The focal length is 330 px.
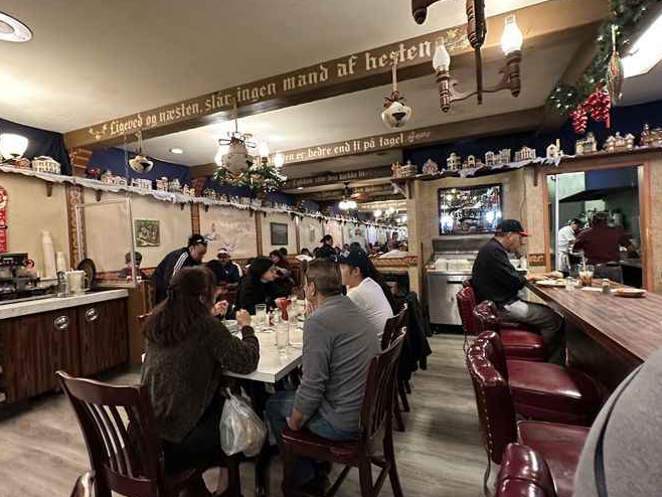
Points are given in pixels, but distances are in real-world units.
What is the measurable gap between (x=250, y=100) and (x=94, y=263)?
3.24 meters

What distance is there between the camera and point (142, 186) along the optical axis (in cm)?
521

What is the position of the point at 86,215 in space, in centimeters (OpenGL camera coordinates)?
(-348, 47, -471)

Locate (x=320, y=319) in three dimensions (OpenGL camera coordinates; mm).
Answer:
(-50, -341, -1585)

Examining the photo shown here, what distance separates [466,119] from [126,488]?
17.6 ft

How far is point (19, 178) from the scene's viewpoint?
159 inches

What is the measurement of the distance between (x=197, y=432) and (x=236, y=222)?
594cm

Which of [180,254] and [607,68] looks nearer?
[607,68]

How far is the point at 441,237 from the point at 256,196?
4.28 metres

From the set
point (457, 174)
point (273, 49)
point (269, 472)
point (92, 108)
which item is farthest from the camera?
point (457, 174)

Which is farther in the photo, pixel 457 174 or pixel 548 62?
pixel 457 174

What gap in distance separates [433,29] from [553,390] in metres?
2.67

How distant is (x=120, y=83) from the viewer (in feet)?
10.6

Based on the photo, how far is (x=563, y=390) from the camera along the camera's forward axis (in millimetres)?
1618

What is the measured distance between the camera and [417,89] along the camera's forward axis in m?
3.77

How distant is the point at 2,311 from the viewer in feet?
9.83

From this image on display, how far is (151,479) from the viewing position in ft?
4.57

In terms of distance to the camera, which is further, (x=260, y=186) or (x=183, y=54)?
(x=260, y=186)

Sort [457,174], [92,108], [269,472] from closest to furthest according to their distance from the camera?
1. [269,472]
2. [92,108]
3. [457,174]

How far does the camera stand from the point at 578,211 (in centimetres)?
877

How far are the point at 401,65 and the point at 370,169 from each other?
459 centimetres

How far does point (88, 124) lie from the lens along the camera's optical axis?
14.1 ft

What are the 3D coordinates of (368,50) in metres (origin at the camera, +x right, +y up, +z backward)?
(0.33, 1.72, -2.85)
